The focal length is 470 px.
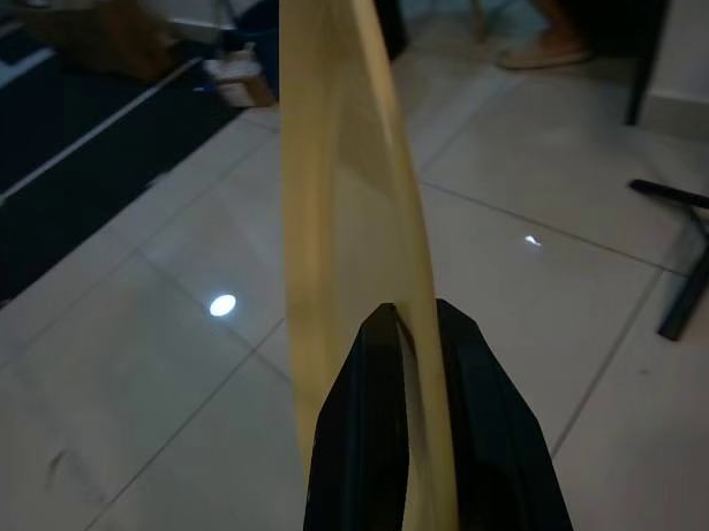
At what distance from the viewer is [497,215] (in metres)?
1.00

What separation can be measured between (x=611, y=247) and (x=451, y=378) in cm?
93.2

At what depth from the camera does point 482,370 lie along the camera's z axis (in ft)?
0.24

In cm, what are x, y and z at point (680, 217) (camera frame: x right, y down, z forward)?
(61.3, -9.1, 87.6)

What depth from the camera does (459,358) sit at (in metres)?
0.08

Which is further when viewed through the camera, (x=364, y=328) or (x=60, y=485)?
(x=60, y=485)

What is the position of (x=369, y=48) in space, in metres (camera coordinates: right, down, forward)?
(0.002, -0.032, 0.068)

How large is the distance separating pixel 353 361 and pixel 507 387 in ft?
0.08

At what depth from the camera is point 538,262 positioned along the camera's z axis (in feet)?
2.96

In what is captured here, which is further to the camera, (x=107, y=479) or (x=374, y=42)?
(x=107, y=479)

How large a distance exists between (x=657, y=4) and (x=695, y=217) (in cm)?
39.9

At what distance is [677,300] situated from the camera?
787 mm

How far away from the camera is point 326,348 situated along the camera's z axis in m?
0.19

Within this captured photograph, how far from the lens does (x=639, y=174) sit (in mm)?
965

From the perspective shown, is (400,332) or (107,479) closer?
(400,332)

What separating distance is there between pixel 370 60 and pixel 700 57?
110.3cm

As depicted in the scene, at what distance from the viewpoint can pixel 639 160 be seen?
0.99m

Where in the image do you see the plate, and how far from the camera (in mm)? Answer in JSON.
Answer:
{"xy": [337, 218], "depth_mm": 168}
